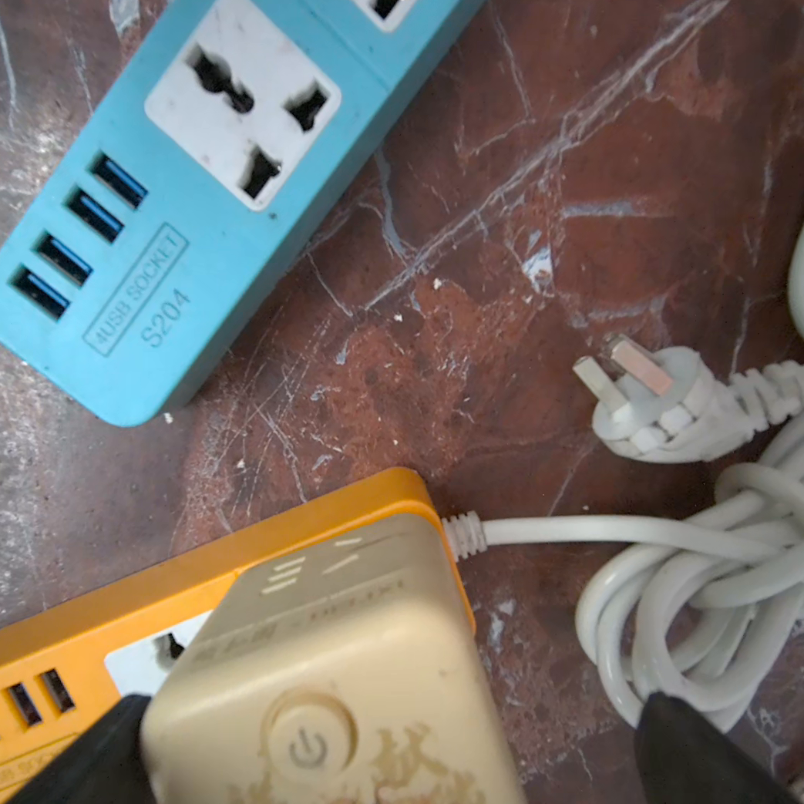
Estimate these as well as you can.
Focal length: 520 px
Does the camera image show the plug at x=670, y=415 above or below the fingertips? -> above
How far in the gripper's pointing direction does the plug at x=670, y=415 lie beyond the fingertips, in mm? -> roughly 67 mm
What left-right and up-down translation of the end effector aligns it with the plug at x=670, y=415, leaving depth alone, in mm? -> right 74 mm and up 25 mm
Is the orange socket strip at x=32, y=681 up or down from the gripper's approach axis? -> down
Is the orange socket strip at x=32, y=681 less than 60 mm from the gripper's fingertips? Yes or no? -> no
